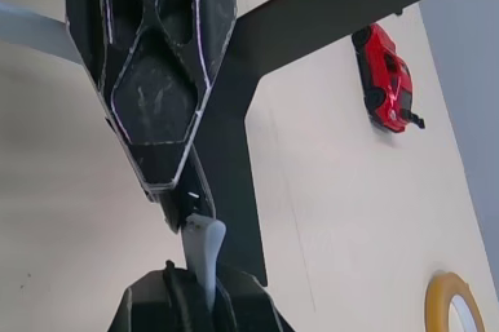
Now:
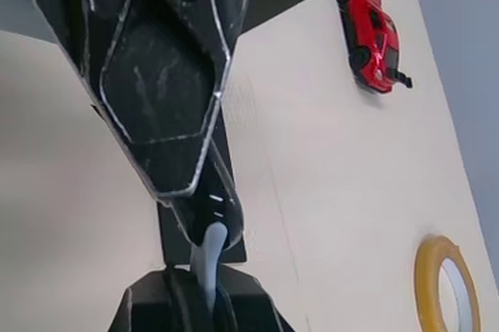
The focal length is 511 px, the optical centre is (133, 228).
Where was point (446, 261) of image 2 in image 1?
[456, 298]
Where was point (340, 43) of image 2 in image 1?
[356, 83]
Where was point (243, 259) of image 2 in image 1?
[264, 281]
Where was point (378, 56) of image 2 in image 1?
[392, 97]
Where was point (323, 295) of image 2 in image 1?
[338, 321]
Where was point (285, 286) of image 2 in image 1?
[302, 310]
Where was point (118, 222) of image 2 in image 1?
[152, 239]
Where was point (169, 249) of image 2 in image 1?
hidden
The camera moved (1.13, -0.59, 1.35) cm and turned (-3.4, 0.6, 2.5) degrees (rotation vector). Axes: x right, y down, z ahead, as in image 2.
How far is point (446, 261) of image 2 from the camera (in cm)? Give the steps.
Match in image 1: (456, 298)
Lens distortion: small
Corrected for the turn = (456, 298) rotated by (3.4, -0.6, -2.5) degrees = (449, 253)
Disparity in y = 253 - 261 = -8 px, too small to triangulate
Estimated depth ≈ 43.8 cm
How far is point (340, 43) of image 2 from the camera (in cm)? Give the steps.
Match in image 1: (356, 83)
Lens distortion: small
Corrected for the turn = (356, 83) rotated by (3.4, -0.6, -2.5) degrees = (347, 41)
Disparity in x = 347 - 340 = 7 px, too small to triangulate
Estimated depth ≈ 39.5 cm
